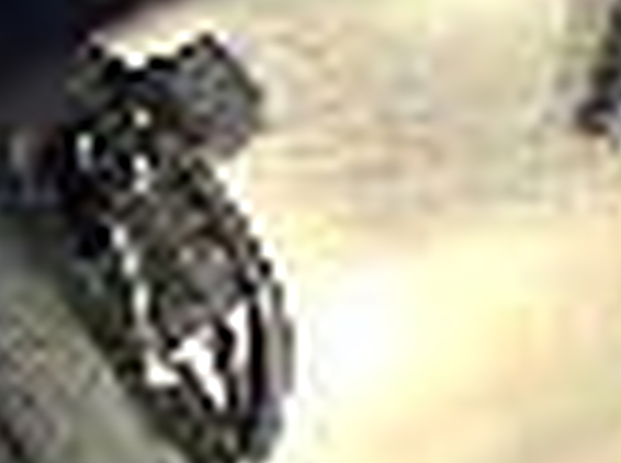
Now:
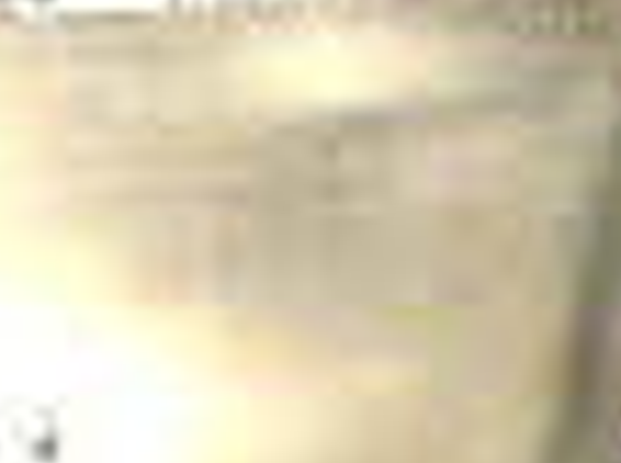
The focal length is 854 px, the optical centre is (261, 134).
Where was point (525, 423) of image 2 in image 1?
out of view
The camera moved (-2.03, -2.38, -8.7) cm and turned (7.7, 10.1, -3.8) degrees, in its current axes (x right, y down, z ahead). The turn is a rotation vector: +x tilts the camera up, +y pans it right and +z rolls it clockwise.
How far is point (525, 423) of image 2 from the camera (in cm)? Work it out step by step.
Match in image 1: out of view, so can't triangulate
Depth by eye ≈ 38.2 cm
